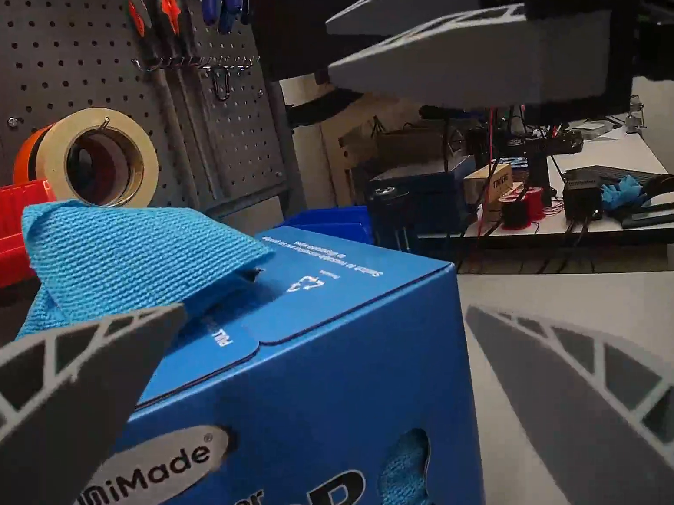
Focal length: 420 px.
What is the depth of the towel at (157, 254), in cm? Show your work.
True span ≈ 8.5 cm
Endpoints: (34, 269), (260, 242)
Apparent span = √((260 − 34)² + (269 − 242)²) = 228 px
Distance = focal length × true span / apparent span = 420 × 8.5 / 228 = 15.7 cm
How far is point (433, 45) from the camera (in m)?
0.118
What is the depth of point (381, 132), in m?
1.284
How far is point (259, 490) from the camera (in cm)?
13.7
